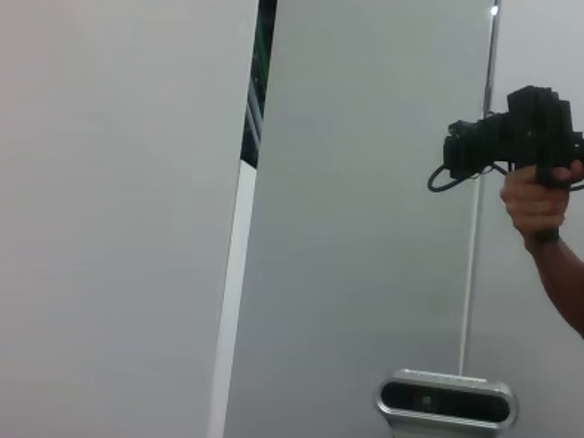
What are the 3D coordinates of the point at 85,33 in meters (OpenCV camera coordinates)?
(-0.211, -0.191, 0.939)

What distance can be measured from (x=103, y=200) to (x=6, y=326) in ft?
0.495

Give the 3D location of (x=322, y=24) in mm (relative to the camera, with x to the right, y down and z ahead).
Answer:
(52, -335, 1554)

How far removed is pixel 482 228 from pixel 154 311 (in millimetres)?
718

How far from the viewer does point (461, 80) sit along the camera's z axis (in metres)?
1.493

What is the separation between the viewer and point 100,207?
0.905m

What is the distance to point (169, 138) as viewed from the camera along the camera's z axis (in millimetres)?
921

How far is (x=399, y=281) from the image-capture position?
1.444 meters

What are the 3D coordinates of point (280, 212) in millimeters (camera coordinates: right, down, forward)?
(-18, -11, 1484)

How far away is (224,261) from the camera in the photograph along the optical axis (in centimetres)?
90.5

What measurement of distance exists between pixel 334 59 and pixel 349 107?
0.090 m

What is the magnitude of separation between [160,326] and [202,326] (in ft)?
0.132

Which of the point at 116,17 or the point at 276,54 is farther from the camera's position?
the point at 276,54

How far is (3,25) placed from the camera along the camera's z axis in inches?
36.87

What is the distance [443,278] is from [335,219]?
20.0 centimetres

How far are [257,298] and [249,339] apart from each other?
0.221 ft

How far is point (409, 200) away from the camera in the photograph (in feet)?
4.810

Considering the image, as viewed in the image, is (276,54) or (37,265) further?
(276,54)

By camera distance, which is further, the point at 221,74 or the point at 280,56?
the point at 280,56

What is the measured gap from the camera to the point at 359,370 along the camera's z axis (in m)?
1.423

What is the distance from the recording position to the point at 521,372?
4.638ft
